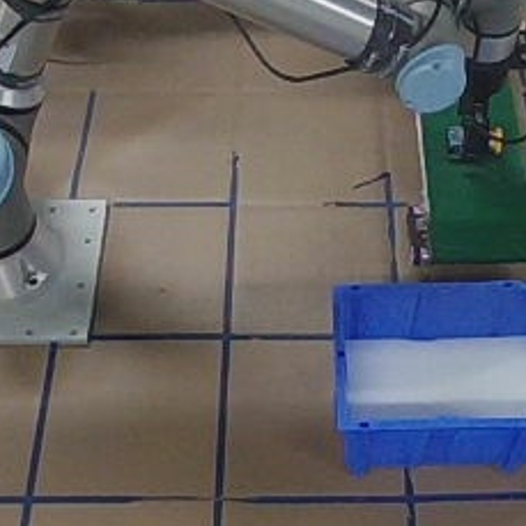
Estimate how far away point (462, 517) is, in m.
1.049
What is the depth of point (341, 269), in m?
1.238
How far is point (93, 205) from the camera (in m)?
1.280
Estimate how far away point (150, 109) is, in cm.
139.8
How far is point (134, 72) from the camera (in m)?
1.446
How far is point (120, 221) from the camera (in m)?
1.284
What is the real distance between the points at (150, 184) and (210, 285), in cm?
21.8
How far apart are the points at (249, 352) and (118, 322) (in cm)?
19.3
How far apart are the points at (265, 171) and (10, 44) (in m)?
0.439
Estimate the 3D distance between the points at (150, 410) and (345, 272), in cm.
34.7
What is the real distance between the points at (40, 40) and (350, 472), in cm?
64.7
